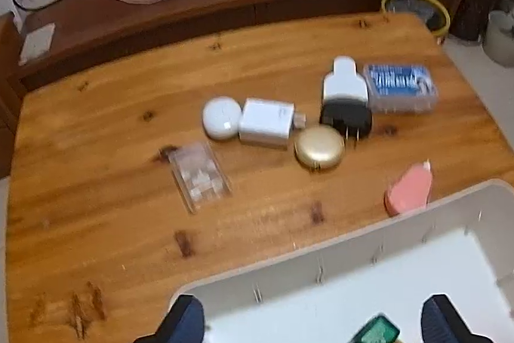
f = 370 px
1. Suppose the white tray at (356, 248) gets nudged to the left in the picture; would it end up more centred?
yes
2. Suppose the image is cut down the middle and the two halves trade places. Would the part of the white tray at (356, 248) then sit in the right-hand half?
no
